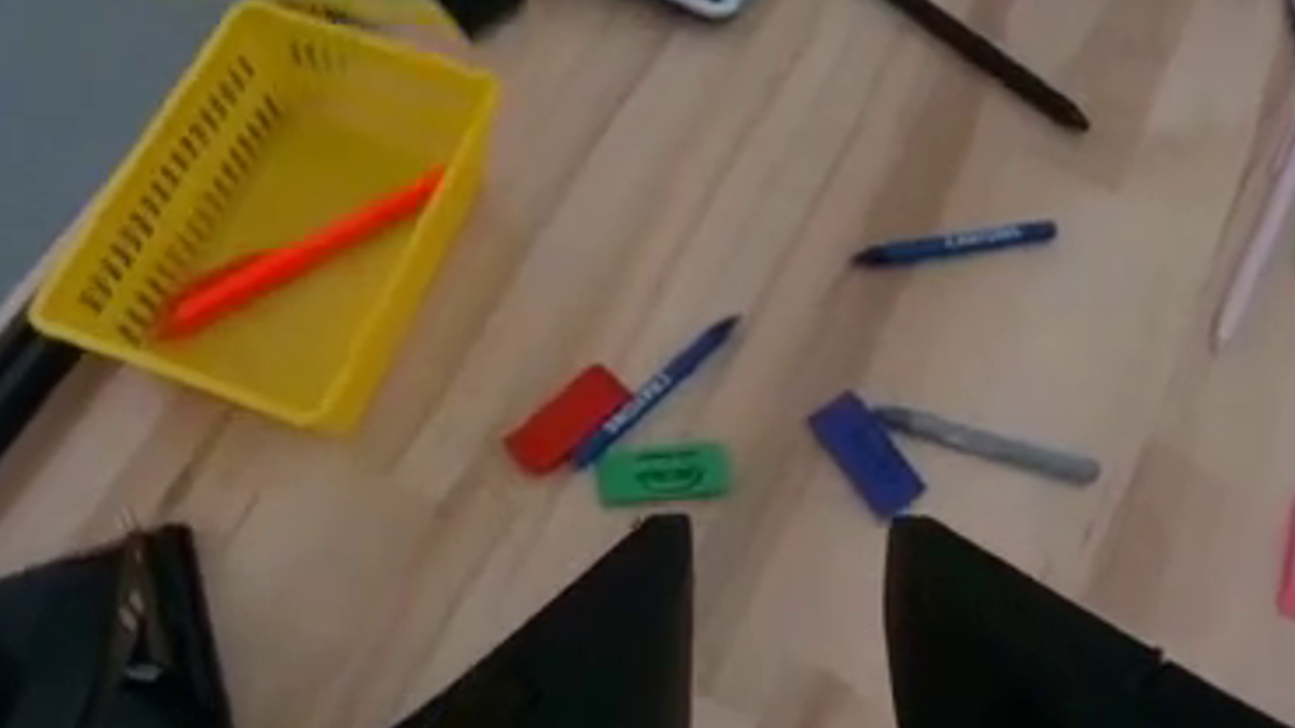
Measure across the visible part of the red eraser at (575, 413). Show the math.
True size: about 4.8 cm
Endpoints: (519, 464), (613, 380)
Apparent size = sqrt((613 - 519)^2 + (464 - 380)^2) = 126 px
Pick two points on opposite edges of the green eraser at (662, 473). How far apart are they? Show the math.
True size: about 4.8 cm
Endpoints: (600, 479), (729, 467)
Apparent size = sqrt((729 - 600)^2 + (479 - 467)^2) = 130 px
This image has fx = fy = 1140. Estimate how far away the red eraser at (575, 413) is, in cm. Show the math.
Distance = focal length * true size / apparent size = 1140 * 4.8 / 126 = 43.4 cm
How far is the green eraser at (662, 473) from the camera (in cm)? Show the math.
Distance = focal length * true size / apparent size = 1140 * 4.8 / 130 = 42.1 cm
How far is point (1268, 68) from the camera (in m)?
0.52
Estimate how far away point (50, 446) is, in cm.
41.9
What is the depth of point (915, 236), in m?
0.47
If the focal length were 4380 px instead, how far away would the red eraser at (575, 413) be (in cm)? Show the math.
Distance = focal length * true size / apparent size = 4380 * 4.8 / 126 = 166.9 cm
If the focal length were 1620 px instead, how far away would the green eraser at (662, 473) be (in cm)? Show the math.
Distance = focal length * true size / apparent size = 1620 * 4.8 / 130 = 59.8 cm
